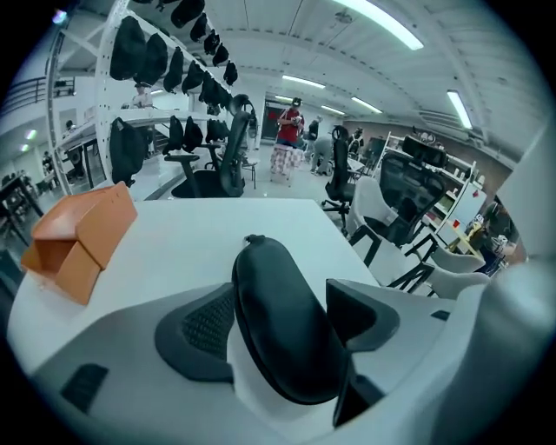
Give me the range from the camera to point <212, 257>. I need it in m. Looks like 0.177 meters.
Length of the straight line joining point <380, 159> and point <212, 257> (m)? That's roughly 5.433 meters.
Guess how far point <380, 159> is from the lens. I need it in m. 3.658 meters from the camera.
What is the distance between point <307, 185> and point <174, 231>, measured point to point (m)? The distance is about 2.622 meters.
